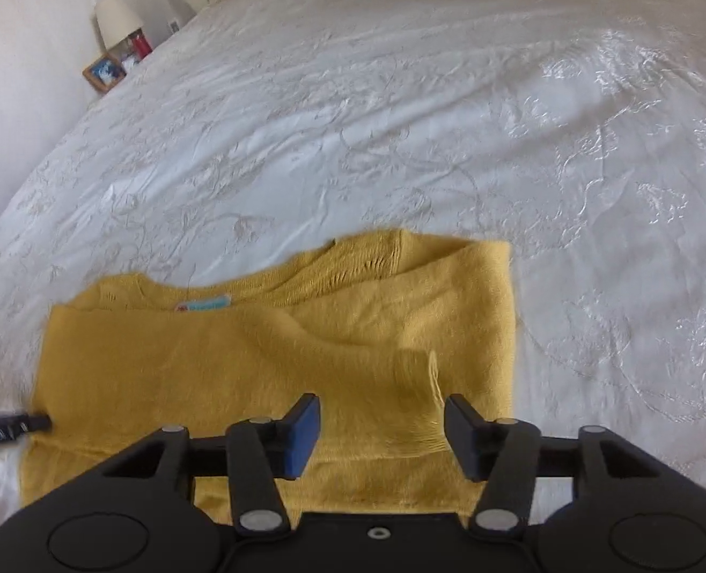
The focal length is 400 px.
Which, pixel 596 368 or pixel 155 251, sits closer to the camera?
pixel 596 368

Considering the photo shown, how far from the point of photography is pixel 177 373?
0.261 meters

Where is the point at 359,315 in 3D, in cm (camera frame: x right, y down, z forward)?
(0.4, 1.7, 23.8)

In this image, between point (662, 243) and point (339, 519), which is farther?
point (662, 243)

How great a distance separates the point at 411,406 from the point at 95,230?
1.555ft

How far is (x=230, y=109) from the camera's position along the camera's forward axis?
52.8cm

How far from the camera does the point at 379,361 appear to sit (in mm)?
208

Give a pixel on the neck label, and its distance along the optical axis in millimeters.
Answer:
(205, 303), 294 millimeters

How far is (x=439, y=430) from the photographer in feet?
0.607

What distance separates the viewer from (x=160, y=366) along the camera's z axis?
0.889 feet

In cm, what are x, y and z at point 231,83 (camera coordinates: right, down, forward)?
(-21.4, -35.3, 60.8)

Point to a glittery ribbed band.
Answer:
(420, 389)

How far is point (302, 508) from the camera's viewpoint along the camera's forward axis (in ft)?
0.609

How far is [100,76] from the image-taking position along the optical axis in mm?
1340

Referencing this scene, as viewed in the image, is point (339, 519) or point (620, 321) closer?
point (339, 519)

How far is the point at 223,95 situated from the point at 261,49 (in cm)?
20.7

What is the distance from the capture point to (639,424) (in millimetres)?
155

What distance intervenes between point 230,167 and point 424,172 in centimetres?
21.9

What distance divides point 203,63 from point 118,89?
30.4 centimetres
